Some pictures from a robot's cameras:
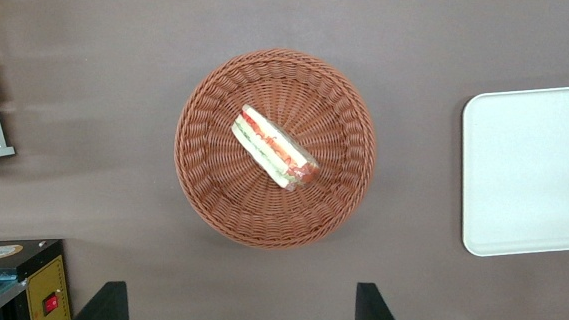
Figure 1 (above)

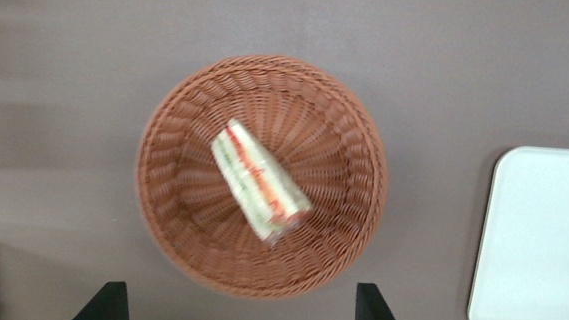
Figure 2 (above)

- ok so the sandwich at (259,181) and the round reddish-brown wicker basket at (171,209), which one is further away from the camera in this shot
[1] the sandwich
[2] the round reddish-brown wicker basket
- 2
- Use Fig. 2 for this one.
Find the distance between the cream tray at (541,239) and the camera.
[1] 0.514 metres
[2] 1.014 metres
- 1
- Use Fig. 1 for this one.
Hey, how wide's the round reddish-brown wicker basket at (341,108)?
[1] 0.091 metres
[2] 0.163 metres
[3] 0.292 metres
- 3
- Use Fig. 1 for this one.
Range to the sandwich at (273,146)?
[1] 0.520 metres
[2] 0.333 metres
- 1
